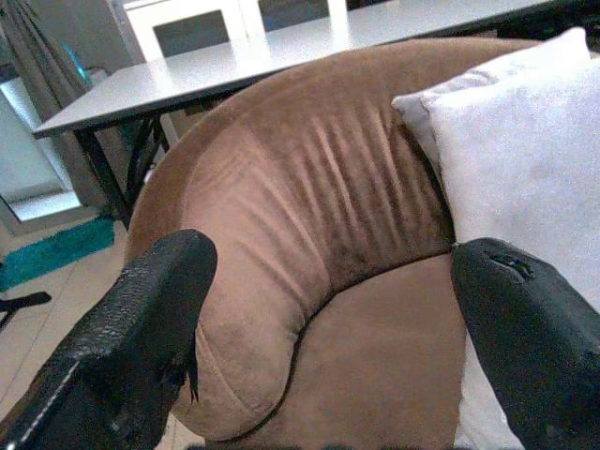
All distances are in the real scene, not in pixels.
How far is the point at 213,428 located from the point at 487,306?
48.2 centimetres

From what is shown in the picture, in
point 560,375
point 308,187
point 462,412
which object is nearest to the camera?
point 560,375

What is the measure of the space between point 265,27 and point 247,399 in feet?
3.982

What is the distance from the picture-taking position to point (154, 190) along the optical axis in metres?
0.529

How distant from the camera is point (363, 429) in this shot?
1.555 feet

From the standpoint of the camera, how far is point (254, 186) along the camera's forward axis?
1.891 ft

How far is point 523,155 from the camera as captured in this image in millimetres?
492

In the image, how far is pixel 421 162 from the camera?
65.9 centimetres

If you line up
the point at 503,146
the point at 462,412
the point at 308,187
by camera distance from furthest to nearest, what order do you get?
the point at 308,187 → the point at 503,146 → the point at 462,412

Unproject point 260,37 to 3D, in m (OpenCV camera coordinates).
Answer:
(-0.130, -0.567, 1.144)

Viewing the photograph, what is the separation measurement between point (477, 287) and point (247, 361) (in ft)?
1.416

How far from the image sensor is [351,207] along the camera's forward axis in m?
0.650

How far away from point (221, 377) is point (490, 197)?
0.413 meters

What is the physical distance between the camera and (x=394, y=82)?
0.652 m

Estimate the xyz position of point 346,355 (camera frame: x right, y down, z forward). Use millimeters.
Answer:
(65, 198, 580)

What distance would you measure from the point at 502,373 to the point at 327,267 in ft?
1.928

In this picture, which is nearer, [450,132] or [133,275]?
[133,275]

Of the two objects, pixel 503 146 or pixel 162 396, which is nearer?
pixel 162 396

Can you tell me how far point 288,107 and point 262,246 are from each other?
0.776ft

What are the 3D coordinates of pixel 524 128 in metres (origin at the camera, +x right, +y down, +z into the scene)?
(0.289, -0.126, 0.497)

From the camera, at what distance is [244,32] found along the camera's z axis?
1.290 meters

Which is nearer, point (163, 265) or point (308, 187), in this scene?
point (163, 265)

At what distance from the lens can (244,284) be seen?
50.3 cm
